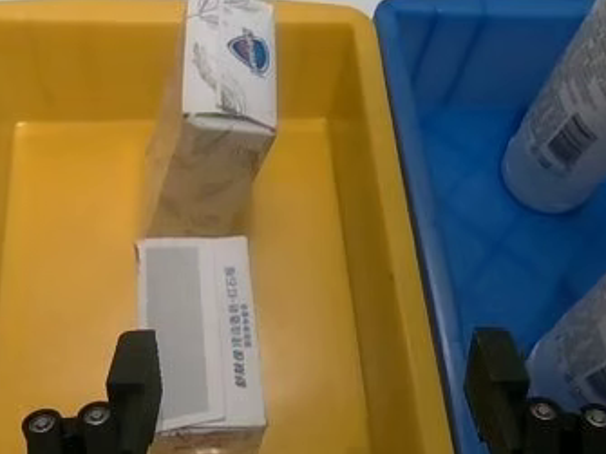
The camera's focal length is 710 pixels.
I'd like the distance from the camera to the point at column 507, row 132. -> 39.6 cm
Camera distance of the point at column 22, row 44? -> 31.7 cm
Find the distance between the point at column 299, row 237 and the point at column 22, row 44. -> 15.3 cm
Find the depth of the point at column 263, row 71. -> 26.3 cm
What's the distance to the point at column 158, row 281 from the camera position? -> 21.6 cm
